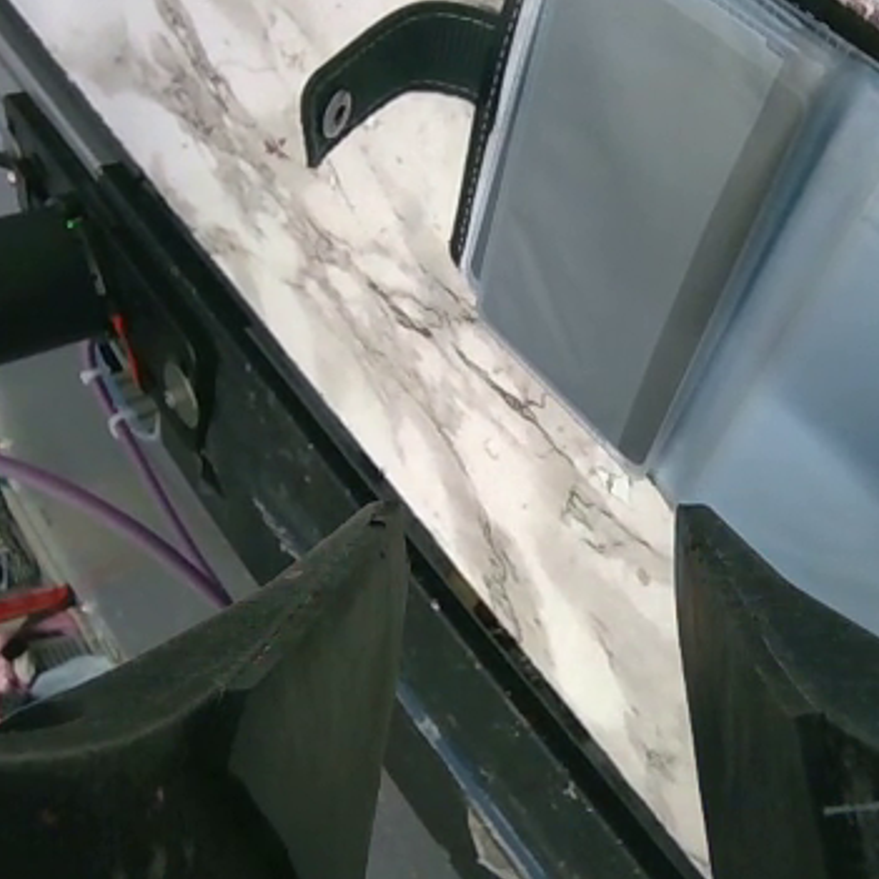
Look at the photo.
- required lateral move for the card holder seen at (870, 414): right
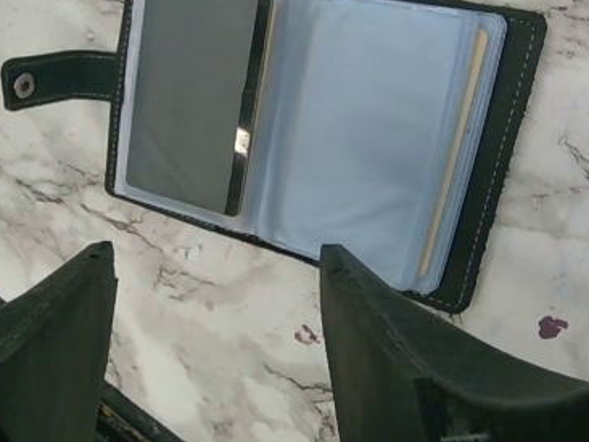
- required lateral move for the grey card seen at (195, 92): left
